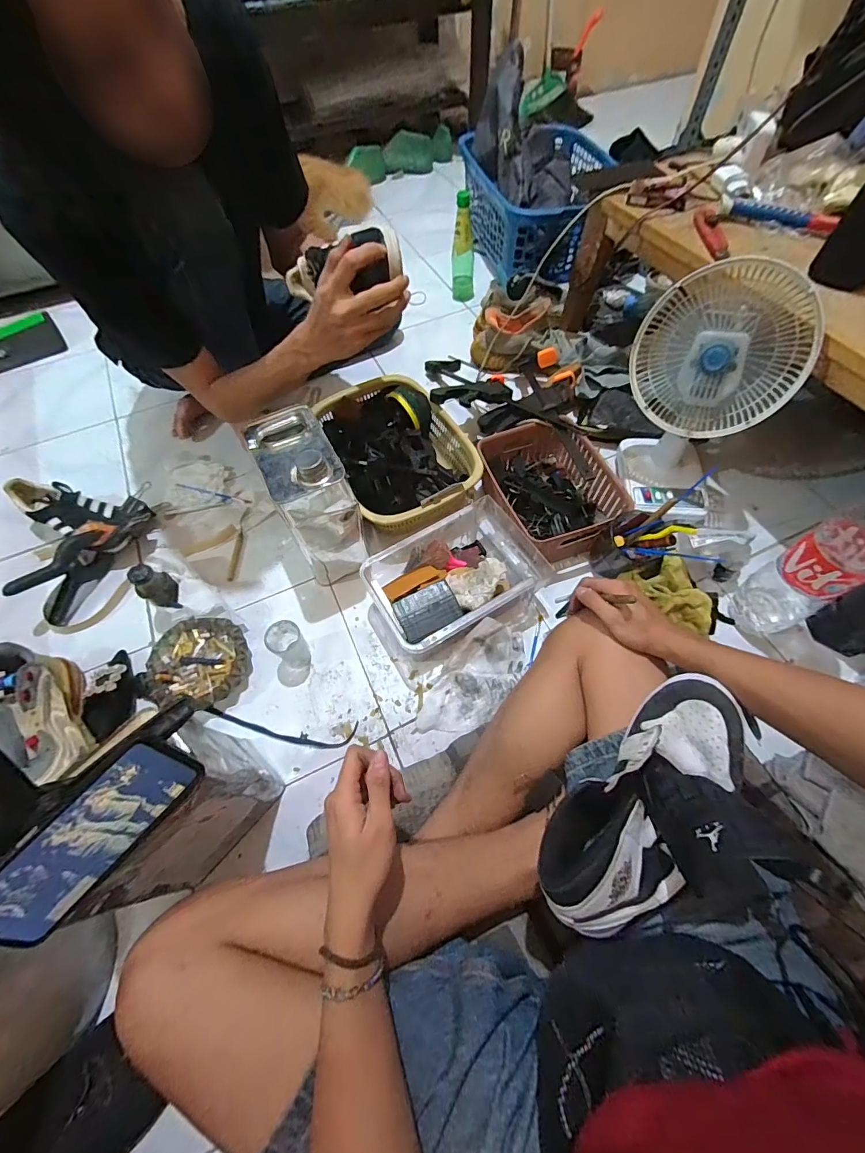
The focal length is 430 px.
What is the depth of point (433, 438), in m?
0.782
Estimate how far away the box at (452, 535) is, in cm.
70.1
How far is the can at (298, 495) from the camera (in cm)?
68.7
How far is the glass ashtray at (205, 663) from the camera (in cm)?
67.1
